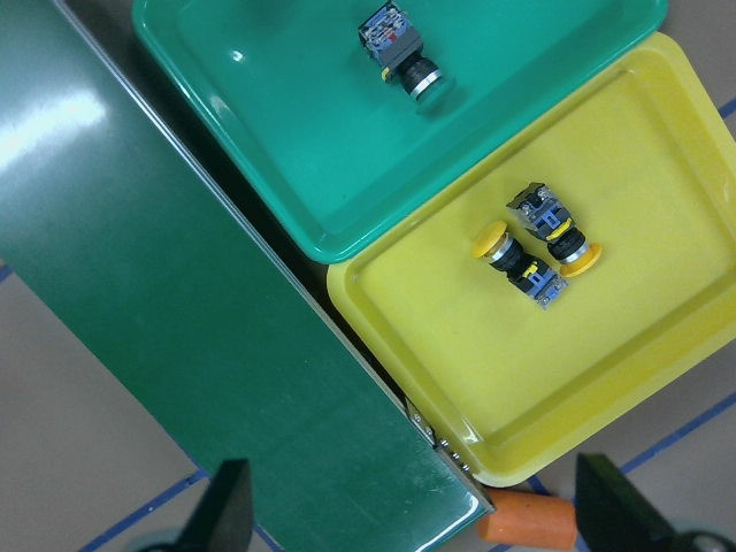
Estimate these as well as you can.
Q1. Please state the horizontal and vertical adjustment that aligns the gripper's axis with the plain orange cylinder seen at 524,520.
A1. It's 12.7 centimetres right and 19.2 centimetres down in the gripper's frame.

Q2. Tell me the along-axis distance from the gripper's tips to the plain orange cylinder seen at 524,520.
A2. I'd say 30.4 centimetres.

